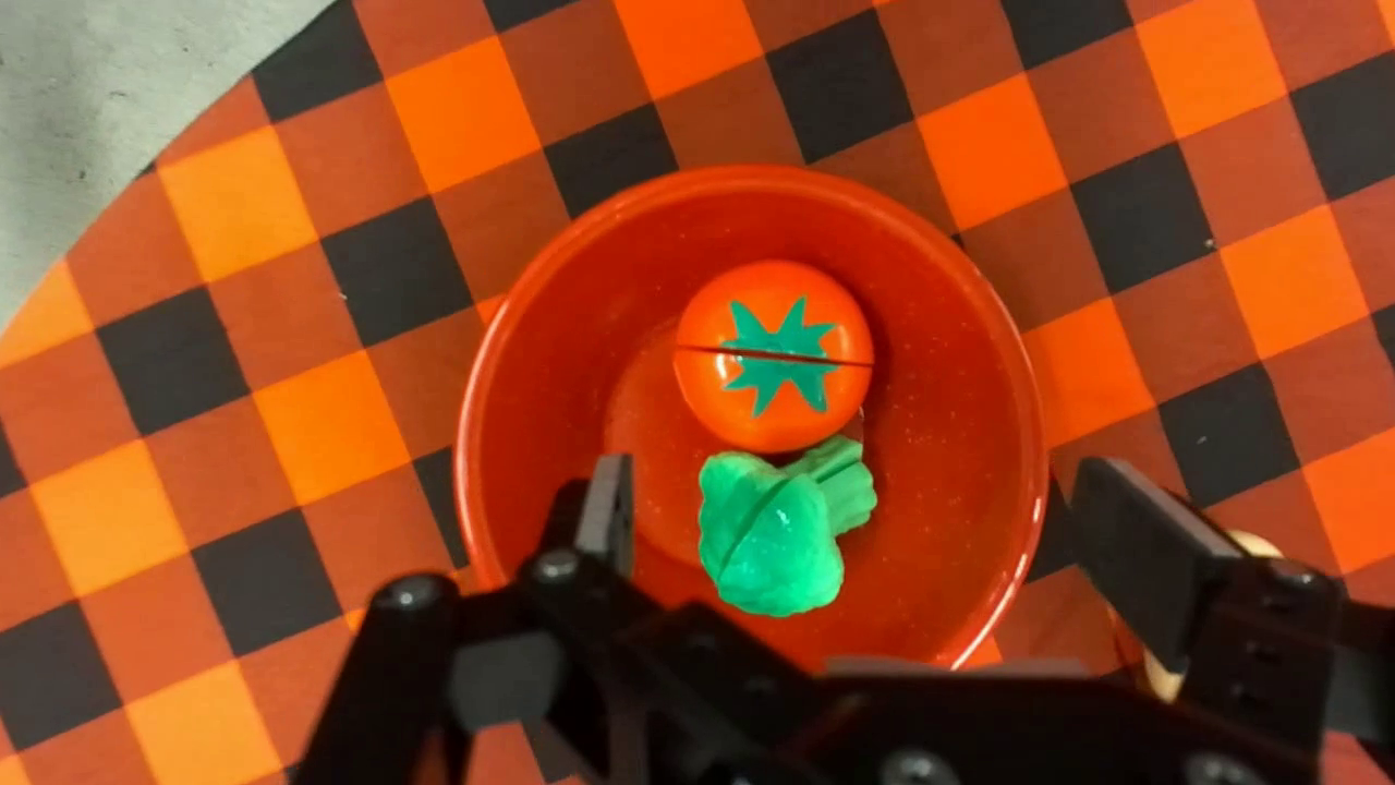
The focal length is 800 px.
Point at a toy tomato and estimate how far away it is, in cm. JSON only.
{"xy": [772, 355], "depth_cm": 22.5}
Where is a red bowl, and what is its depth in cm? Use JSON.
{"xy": [573, 399], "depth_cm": 25.5}
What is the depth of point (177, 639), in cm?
27.0
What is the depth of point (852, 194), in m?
0.215
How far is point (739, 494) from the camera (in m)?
0.226
